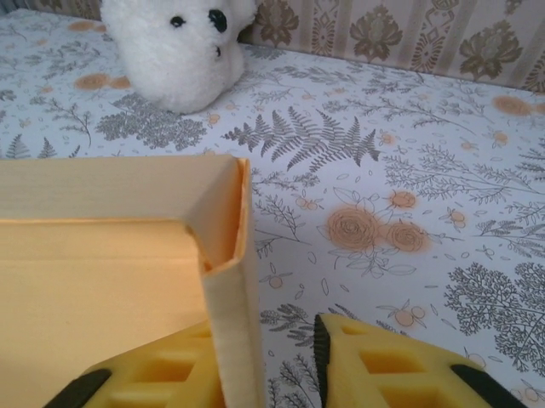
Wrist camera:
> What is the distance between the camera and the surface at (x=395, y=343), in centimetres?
7.1cm
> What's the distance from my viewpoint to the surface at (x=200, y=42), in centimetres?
31.1cm
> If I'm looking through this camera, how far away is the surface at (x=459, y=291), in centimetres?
23.2cm
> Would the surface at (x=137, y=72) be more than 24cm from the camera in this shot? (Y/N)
Y
